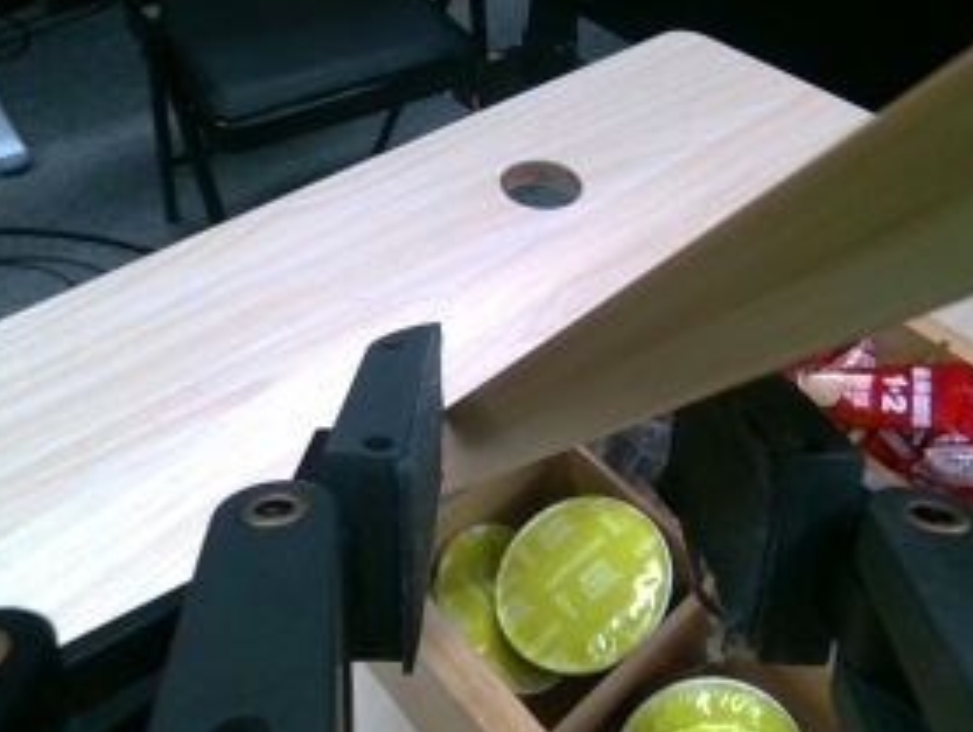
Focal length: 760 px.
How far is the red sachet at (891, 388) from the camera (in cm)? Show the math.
Physical span ≈ 2.0 cm
Edge pixels: (888, 423), (894, 364)
Span in the image = √((894 - 888)² + (423 - 364)²) = 59 px
Distance from the camera = focal length · physical span / span in the image = 760 · 2.0 / 59 = 25.8 cm
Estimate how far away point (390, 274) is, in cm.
39.9
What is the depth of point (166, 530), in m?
0.295
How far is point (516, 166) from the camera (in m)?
0.475
